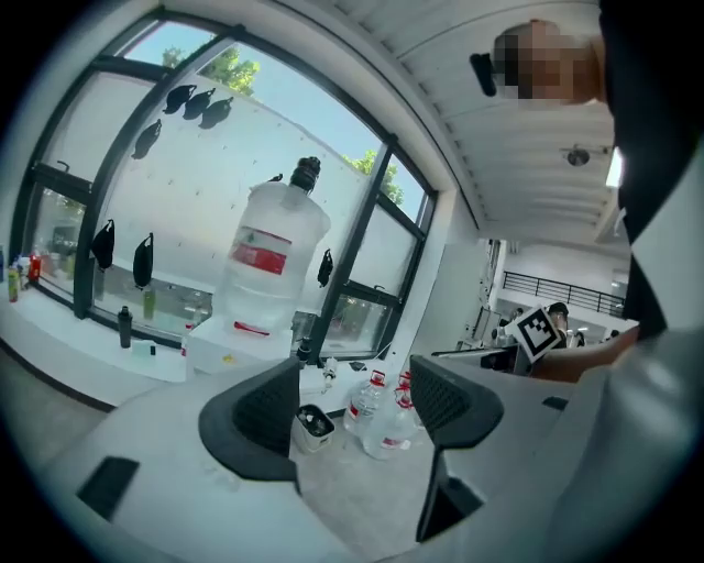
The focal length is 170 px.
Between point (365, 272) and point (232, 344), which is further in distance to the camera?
point (365, 272)

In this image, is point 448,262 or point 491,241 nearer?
point 448,262

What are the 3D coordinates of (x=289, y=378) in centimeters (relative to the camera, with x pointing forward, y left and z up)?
(7.3, 3.3, -5.0)

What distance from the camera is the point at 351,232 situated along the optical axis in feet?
4.127

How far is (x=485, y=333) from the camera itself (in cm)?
173.9

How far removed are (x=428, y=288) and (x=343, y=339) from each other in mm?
996

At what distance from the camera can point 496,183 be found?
5.021 feet

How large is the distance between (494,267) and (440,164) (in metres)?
5.668

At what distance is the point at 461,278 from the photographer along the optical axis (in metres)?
1.428

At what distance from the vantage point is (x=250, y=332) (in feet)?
1.383

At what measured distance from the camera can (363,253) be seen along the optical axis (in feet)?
4.559

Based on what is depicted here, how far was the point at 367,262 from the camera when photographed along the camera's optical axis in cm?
143.6

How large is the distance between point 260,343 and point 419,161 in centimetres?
204.7

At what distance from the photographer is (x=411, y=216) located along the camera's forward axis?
177.1cm

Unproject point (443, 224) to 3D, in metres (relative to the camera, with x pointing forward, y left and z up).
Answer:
(1.703, -0.986, 0.607)

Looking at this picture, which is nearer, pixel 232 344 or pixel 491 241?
pixel 232 344

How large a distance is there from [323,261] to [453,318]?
4.090 feet

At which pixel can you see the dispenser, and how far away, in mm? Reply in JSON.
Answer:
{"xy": [235, 343], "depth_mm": 378}
